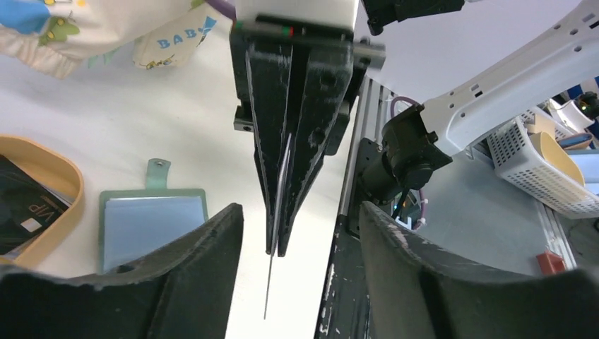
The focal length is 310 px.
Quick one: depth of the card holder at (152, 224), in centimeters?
around 30.8 cm

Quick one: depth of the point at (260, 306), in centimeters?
around 32.1 cm

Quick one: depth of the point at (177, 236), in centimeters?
around 31.3 cm

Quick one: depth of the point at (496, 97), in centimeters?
around 31.9 cm

